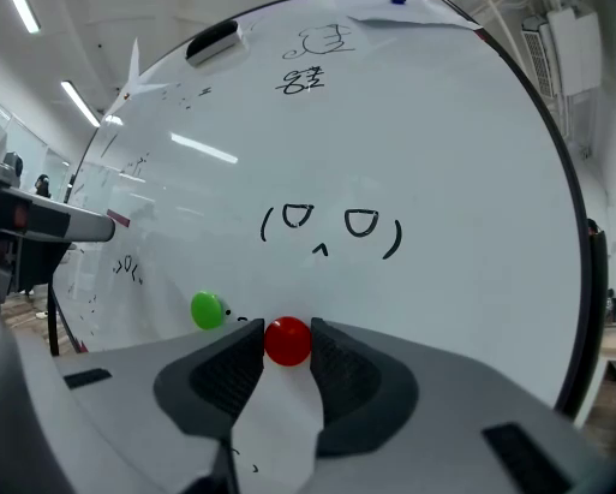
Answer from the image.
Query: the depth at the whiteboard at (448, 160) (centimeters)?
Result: The depth is 10.2 centimeters.
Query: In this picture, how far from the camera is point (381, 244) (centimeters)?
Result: Somewhere near 10.6 centimeters.
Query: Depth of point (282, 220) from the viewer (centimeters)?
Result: The depth is 12.1 centimeters.
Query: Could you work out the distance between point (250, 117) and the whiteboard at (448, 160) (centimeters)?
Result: The distance is about 17.4 centimeters.
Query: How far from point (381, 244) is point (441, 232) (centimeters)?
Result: Best guess: 3.9 centimeters.
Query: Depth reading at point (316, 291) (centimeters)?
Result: That's 11.0 centimeters.
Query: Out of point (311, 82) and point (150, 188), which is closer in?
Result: Point (311, 82) is the nearer one.
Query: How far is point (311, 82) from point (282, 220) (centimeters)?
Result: 14.4 centimeters
